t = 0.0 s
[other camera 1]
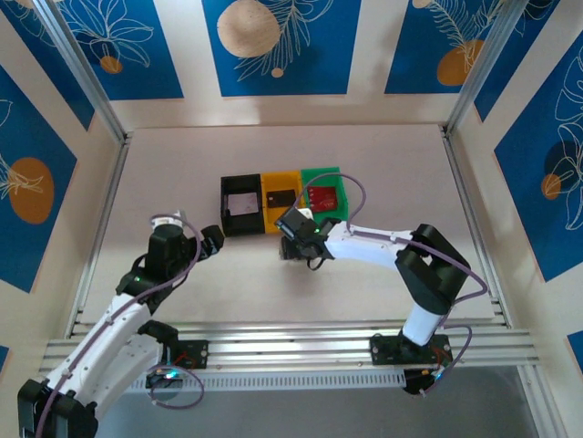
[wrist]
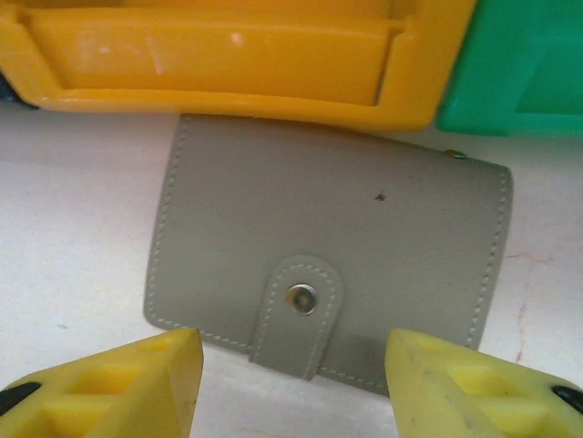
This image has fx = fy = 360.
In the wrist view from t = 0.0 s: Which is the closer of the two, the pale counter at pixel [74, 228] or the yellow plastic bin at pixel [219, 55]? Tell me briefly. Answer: The yellow plastic bin.
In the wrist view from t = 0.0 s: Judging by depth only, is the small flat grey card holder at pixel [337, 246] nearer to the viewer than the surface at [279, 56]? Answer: nope
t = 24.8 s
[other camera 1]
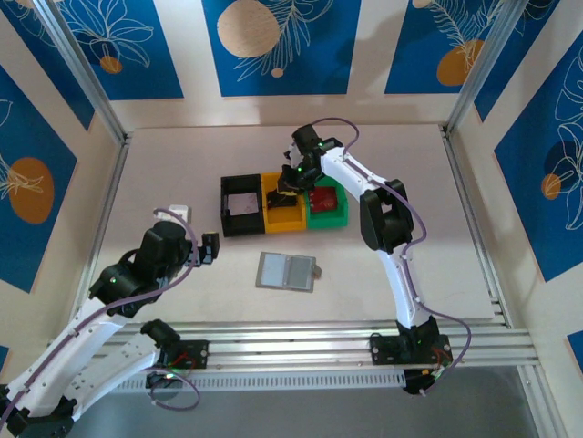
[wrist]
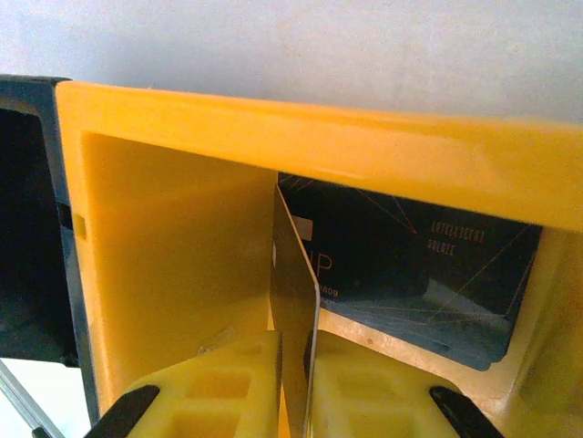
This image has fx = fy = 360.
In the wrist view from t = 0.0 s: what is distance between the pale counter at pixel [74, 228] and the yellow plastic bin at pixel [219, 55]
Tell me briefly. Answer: approx 9.5cm
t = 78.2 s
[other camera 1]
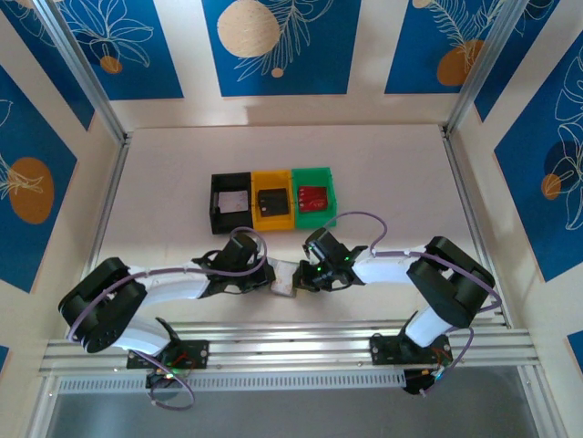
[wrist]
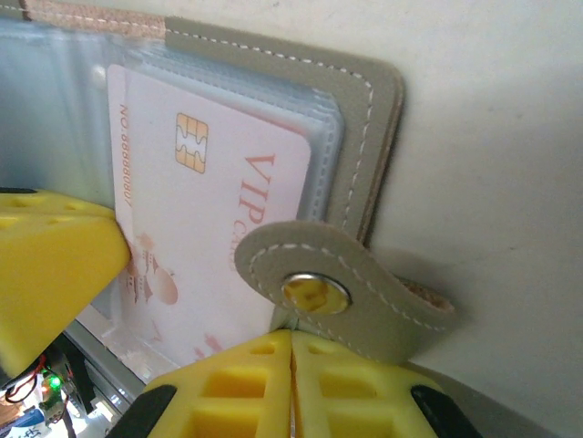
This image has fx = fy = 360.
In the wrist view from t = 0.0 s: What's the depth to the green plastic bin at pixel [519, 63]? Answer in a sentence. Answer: The camera is 7.9cm from the green plastic bin at pixel [519, 63].
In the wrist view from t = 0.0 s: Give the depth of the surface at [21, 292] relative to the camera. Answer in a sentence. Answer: The depth is 14.4cm.
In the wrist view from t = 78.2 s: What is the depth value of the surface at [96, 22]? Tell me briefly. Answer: Around 9.3cm.
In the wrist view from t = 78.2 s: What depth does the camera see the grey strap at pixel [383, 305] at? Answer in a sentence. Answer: It's 5.8cm away.
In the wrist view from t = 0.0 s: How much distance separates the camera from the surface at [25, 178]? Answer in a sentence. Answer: The camera is 14.3cm from the surface at [25, 178].
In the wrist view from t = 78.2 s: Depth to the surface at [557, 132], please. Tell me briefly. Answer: Around 4.5cm.
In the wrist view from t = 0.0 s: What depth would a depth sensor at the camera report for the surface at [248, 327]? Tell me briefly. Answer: Close to 12.1cm.
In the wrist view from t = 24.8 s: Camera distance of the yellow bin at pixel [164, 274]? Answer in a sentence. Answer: I'd estimate 10.9cm.
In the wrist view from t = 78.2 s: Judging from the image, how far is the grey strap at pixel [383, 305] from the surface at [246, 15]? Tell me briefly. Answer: ~5.9cm
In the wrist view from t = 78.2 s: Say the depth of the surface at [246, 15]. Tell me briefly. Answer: Maybe 6.9cm.
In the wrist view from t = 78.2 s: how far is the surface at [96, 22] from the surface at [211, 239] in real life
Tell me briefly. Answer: About 6.6cm, straight-line.
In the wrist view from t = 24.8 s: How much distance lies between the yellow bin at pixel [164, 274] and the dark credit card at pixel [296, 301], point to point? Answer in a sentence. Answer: It's about 4.1cm.
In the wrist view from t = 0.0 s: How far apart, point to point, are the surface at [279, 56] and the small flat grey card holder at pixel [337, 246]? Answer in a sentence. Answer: I'd say 6.0cm.
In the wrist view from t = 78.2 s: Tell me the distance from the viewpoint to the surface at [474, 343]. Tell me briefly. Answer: Roughly 6.2cm from the viewpoint.
